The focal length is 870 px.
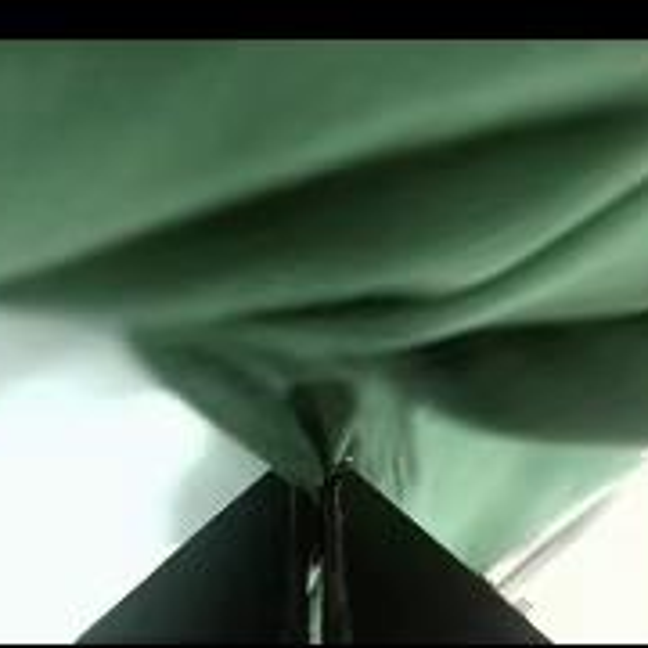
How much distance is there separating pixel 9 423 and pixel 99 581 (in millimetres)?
45

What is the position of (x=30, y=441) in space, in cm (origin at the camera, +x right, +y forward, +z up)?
(-5.5, 16.0, -2.2)

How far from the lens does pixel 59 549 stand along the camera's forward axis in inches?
6.78

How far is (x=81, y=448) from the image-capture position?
6.59 inches

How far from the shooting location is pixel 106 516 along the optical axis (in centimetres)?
17.7

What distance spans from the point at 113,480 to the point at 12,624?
0.034 metres

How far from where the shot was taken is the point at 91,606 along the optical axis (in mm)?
181

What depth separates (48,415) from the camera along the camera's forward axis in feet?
0.526

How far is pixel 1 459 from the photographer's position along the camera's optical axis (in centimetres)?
15.8

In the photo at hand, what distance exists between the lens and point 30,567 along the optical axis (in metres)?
0.169

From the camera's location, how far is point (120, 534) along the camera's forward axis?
18.1 centimetres

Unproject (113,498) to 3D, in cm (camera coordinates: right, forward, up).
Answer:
(-4.3, 17.7, -3.6)

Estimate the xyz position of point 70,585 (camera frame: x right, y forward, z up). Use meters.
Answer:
(-0.052, 0.176, -0.054)

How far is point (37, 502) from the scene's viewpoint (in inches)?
6.53
